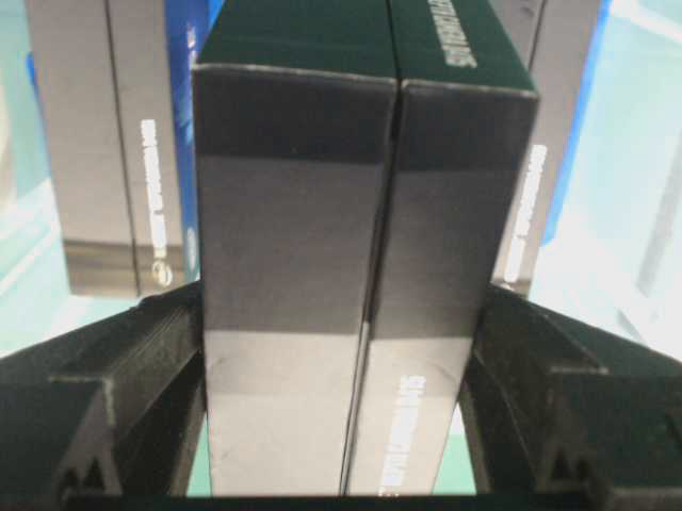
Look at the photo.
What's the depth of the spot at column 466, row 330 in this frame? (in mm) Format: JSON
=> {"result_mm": 121}
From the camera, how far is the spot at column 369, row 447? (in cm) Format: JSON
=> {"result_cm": 14.9}
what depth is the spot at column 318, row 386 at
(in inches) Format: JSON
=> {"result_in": 5.4}
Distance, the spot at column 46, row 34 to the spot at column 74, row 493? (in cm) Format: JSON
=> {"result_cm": 22.5}
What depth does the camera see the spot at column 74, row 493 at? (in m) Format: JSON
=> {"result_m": 0.081}
